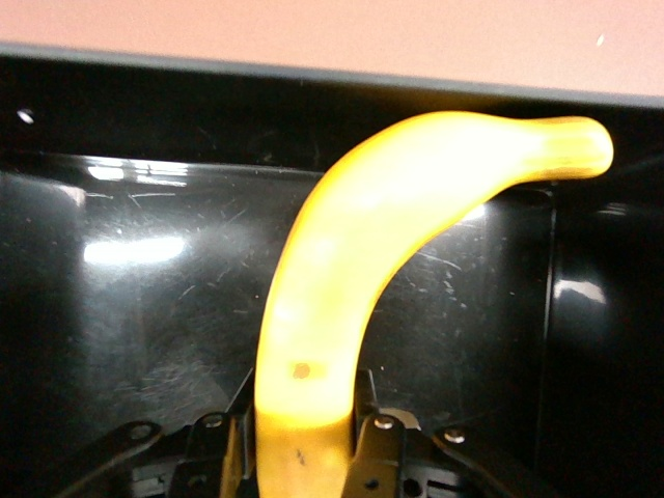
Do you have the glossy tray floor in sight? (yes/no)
Yes.
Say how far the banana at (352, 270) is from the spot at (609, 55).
8.1 inches.
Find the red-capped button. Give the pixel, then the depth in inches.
No red-capped button visible.
